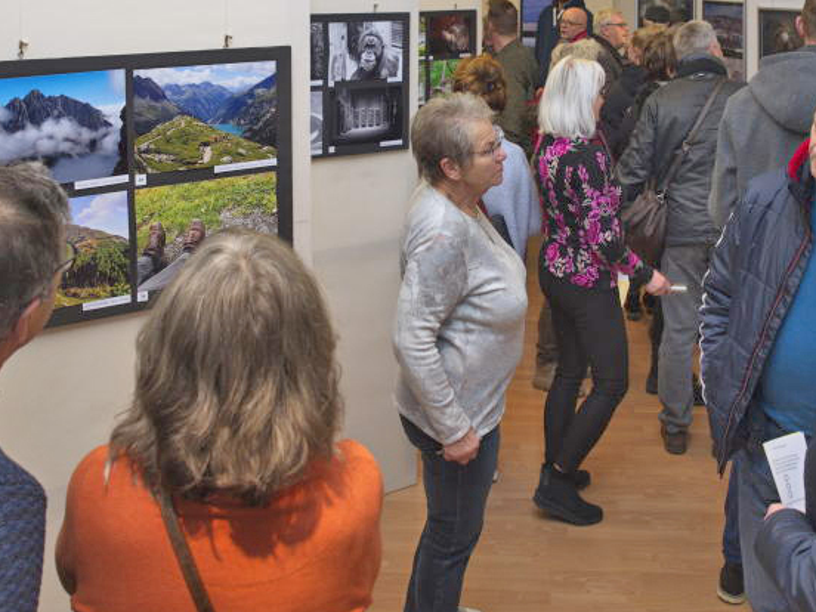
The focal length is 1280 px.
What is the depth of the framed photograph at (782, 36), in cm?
664.6
